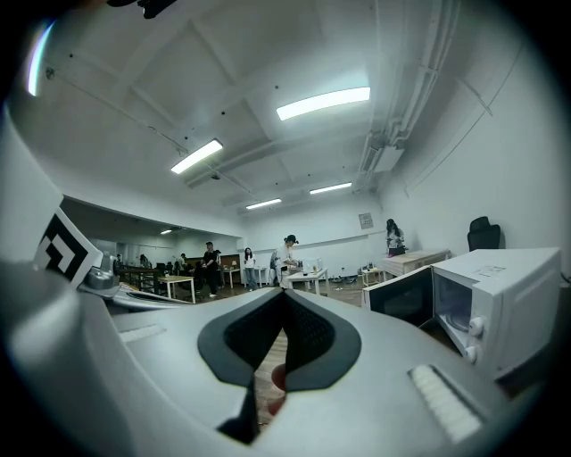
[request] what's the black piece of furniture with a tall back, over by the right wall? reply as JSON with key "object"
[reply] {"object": "chair"}
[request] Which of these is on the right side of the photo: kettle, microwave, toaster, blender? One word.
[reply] microwave
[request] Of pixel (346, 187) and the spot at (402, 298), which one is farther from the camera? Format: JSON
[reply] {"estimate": "pixel (346, 187)"}
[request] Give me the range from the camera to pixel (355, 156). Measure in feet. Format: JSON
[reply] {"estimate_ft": 10.4}
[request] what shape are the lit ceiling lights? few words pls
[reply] long, thin rectangles
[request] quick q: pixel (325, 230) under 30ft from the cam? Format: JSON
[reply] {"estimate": true}
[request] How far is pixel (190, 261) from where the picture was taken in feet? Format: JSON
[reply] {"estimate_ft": 17.9}
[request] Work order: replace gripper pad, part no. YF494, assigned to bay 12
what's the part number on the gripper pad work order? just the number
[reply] YF494
